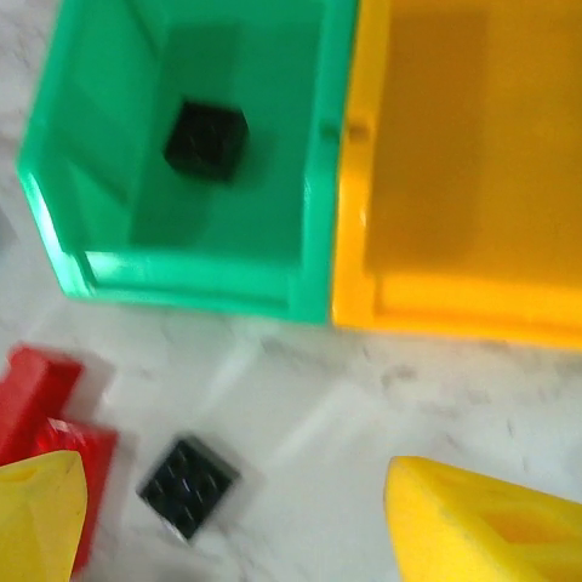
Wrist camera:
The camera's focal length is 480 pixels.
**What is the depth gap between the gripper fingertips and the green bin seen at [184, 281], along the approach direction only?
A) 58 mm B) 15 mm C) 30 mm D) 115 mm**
D

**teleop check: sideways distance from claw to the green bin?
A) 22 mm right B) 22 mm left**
B

